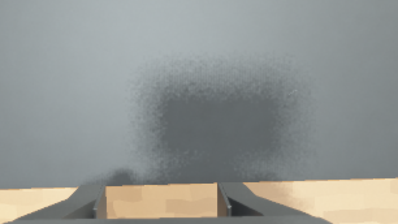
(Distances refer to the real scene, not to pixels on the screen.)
How far is the point at <294, 153> from the point at <137, 127>? Tell me briefly.
=> Around 0.096 metres.
How far is the point at <29, 89> from the point at <85, 46>? Tell me briefly.
=> Around 0.042 metres.
How far is the point at <293, 175> from the point at <297, 18>? Tell me briefly.
=> Around 0.092 metres.
Report the depth value at the point at <307, 42>. Tell me briefly.
=> The camera is 0.289 metres from the point at <307, 42>.
So how far away from us is the point at <29, 89> in this picture? Tell me briefly.
=> It's roughly 0.279 metres from the lens.
Depth estimate for the point at <137, 127>, please. Tell me briefly.
=> I'd estimate 0.287 metres.
depth of the point at <85, 46>
Tell me briefly.
=> About 0.279 metres.
Tell me the distance from the viewpoint to the point at <293, 175>. Tell me briefly.
=> 0.298 metres or so.
